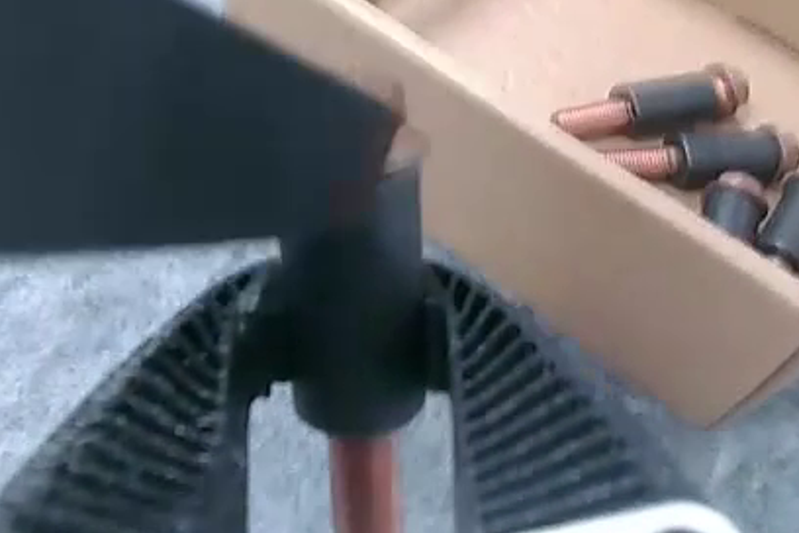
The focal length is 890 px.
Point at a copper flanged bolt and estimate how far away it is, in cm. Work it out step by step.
Pixel: (664, 104)
Endpoints: (646, 81), (657, 134)
Apparent span = √((657 - 646)² + (134 - 81)²) = 54 px
Physical span ≈ 1.9 cm
Distance = focal length × physical span / apparent span = 890 × 1.9 / 54 = 31.3 cm
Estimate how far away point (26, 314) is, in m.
0.241
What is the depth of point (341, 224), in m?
0.111
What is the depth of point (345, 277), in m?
0.115
